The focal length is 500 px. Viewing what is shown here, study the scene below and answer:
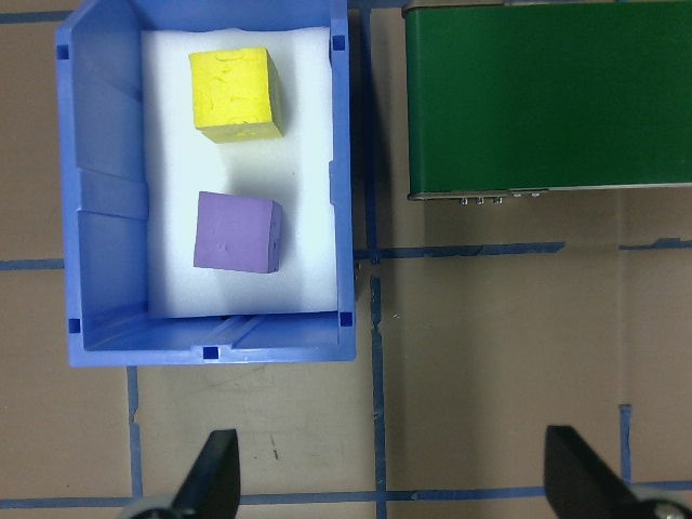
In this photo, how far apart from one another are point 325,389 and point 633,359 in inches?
11.60

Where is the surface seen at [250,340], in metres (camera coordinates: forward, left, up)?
(0.374, 0.075, -0.060)

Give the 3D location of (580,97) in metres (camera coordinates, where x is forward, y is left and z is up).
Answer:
(0.401, -0.184, 0.130)

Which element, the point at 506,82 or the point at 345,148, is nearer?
the point at 345,148

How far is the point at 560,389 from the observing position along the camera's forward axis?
0.48 m

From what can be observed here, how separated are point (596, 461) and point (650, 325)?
0.42 meters

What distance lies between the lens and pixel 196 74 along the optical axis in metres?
0.39

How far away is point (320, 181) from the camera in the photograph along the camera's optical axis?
447mm

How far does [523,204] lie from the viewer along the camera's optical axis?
0.47m

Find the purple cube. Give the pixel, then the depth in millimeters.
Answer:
(239, 230), 388 millimeters

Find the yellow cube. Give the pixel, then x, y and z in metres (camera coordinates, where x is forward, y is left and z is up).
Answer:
(235, 94), at (0.386, 0.089, 0.128)

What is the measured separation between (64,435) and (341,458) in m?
0.27

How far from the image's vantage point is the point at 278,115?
420mm

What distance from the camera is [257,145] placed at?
1.467ft

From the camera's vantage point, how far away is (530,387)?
0.48 meters

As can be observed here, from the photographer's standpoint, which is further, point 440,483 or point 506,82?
point 440,483

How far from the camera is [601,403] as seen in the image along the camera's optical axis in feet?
1.57

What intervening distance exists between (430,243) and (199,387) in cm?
26.4

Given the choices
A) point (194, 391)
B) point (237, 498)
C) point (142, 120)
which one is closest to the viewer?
point (237, 498)
